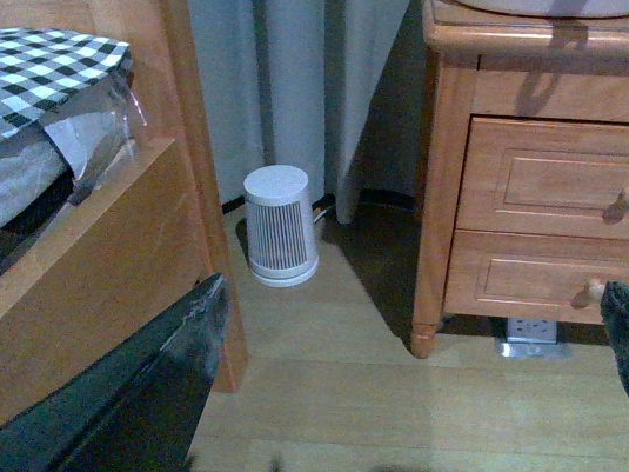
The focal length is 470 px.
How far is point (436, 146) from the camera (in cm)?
51.0
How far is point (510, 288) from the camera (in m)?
0.616
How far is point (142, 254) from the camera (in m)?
0.388
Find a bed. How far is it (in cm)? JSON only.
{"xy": [79, 272], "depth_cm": 30.6}
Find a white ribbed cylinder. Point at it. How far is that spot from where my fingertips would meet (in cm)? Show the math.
Where the fingertips would meet: pixel (414, 294), depth ≈ 10.2 cm
White ribbed cylinder: pixel (280, 227), depth ≈ 81.4 cm
Ahead = object depth - fingertip depth = 81.4 - 10.2 = 71.2 cm
Right of the fingertips ≈ -16.9 cm
Down from the fingertips ≈ 3.4 cm
Total distance = √(ahead² + right² + down²) = √(71.2² + (-16.9)² + 3.4²) = 73.3 cm
